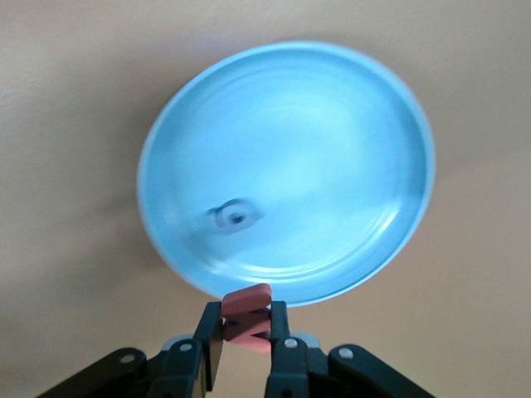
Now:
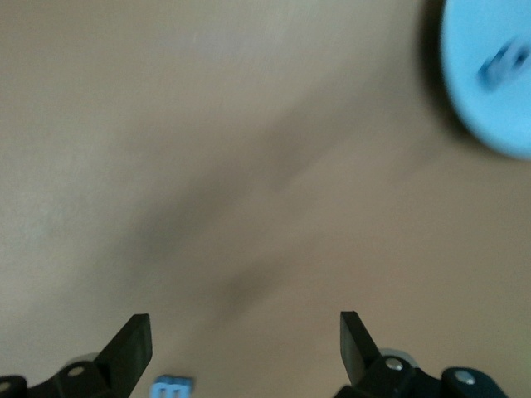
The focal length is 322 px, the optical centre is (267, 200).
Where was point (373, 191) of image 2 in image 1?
[95, 287]
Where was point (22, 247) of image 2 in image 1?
out of view
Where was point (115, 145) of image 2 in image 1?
out of view
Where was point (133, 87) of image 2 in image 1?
out of view
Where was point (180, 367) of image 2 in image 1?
out of view
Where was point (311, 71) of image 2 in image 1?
[21, 170]
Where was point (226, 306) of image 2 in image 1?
out of view
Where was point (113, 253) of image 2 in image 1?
out of view
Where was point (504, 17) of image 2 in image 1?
[229, 179]
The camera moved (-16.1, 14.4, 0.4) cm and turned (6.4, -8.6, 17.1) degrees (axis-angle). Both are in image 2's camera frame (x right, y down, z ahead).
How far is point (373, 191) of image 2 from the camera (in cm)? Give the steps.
Same point in image 1: (95, 287)
Lens distortion: small
With the camera's turn undone = (95, 287) rotated by (-6.4, 8.6, -17.1) degrees = (183, 360)
Disparity in x = 183 − 373 = -190 px
Pixels from centre = 183 − 267 = -84 px
Depth = (focal length × move right − pixels from centre × move ahead) ÷ disparity = (322 × (-16.1) − (-84) × 0.4) ÷ (-190) = (-5184.2 − (-33.6)) ÷ (-190) = -5150.6 ÷ (-190) = 27.1 cm
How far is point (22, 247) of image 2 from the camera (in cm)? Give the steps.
Same point in image 1: out of view, so can't triangulate
Estimated depth ≈ 26.3 cm
